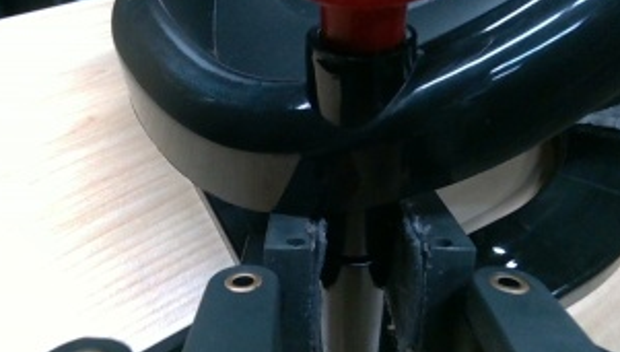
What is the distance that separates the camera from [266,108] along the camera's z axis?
0.08 m

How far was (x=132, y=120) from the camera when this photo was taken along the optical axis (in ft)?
0.88

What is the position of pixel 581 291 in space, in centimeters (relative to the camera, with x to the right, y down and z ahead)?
(9.9, 4.2, 16.1)

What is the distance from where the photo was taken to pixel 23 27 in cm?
39.4

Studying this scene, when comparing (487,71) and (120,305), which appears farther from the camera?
(120,305)

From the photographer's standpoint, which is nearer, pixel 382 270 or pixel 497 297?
pixel 497 297

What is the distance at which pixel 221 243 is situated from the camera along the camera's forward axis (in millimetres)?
191

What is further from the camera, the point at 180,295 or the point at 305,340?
the point at 180,295

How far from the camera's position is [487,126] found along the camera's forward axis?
72mm

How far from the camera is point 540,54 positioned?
0.228ft

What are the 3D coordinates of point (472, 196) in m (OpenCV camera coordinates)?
(0.076, 0.010, 0.208)

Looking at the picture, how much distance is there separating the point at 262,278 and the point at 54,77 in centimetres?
31.6

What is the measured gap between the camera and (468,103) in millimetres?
71

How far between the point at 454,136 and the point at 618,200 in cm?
15.8

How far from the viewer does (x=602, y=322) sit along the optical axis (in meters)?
0.16

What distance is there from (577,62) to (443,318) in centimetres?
4.6

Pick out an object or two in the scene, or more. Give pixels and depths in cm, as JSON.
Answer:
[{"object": "black post", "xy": [355, 301], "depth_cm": 9.2}]
